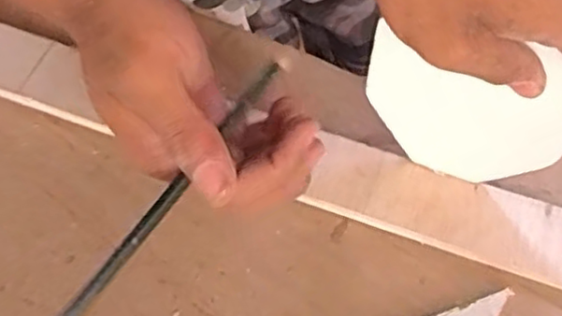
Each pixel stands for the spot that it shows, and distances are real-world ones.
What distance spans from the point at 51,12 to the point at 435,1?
0.18 meters

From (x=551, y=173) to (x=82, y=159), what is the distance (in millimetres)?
276

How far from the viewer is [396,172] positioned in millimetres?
383

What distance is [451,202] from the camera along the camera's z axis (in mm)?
371

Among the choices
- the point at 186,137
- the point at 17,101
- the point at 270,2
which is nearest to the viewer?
the point at 186,137

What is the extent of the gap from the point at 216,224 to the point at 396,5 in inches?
6.64

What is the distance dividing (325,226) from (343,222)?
0.40 inches

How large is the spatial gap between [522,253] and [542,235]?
0.059 feet

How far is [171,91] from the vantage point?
0.28 meters

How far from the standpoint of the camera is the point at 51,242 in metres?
0.37

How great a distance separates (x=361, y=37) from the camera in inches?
19.77

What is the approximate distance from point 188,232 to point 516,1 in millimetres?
212

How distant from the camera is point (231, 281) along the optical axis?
355 millimetres

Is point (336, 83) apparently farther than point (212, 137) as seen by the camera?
Yes

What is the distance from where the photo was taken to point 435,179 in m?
0.38

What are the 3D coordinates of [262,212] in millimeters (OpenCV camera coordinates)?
(-10, 31, 378)

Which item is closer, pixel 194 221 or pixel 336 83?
pixel 194 221

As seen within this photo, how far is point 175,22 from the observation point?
0.29m

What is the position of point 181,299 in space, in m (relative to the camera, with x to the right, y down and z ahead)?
(-0.051, 0.074, 0.350)

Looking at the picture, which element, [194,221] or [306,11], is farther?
[306,11]

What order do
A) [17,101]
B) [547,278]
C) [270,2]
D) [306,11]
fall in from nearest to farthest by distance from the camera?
[547,278]
[17,101]
[270,2]
[306,11]

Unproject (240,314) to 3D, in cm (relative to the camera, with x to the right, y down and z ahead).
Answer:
(-2.0, 8.1, 34.5)

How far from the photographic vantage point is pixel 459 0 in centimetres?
24.6
